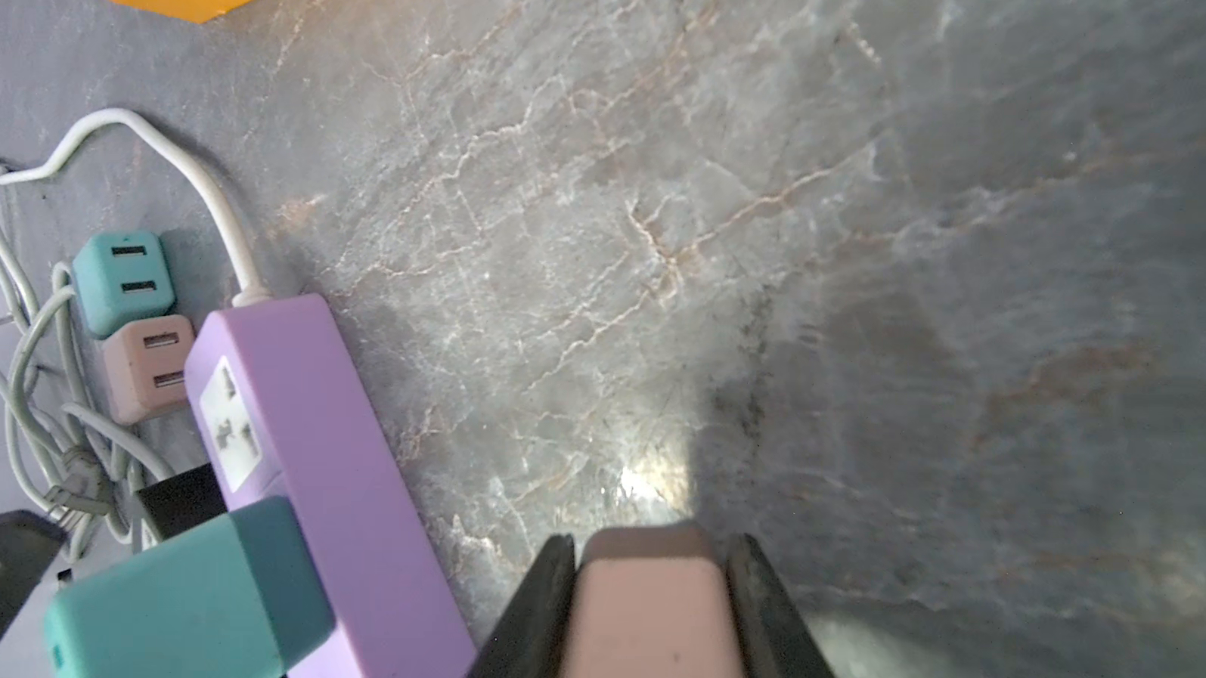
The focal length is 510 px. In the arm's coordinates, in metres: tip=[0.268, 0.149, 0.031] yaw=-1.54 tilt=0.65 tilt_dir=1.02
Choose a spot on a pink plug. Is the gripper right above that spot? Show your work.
Pink plug: pixel (653, 629)
Where the gripper would land: (693, 508)
Offset right in the image ≈ 0.013 m, ignoring height (the point only appears left of the landing spot because of the viewpoint)
Offset up in the image ≈ 0.006 m, ignoring height (the point only appears below the landing spot because of the viewpoint)
Image right, in the arm's axes = (cos(yaw), sin(yaw)) = (cos(-1.54), sin(-1.54)) = (0.031, -1.000)
Image up, in the arm's axes = (-sin(yaw), cos(yaw)) = (1.000, 0.031)
Move = offset right × image right + offset up × image up = 0.013 × (0.031, -1.000) + 0.006 × (1.000, 0.031) = (0.006, -0.013) m
Target = tip + move = (0.268, 0.149) + (0.006, -0.013) = (0.274, 0.136) m
Length of the move = √(0.006² + (-0.013)²) = 0.014 m
Lined up (within 0.02 m)? 0.014 < 0.02, so yes
